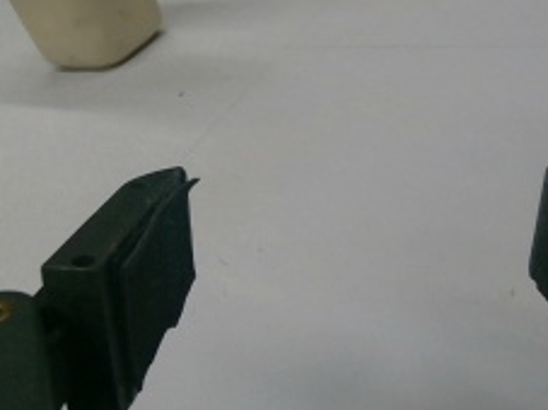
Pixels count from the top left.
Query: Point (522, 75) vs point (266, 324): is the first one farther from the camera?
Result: yes
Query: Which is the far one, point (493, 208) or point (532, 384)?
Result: point (493, 208)
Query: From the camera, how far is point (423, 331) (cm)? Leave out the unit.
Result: 16.7
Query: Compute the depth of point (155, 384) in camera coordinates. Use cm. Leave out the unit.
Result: 18.1
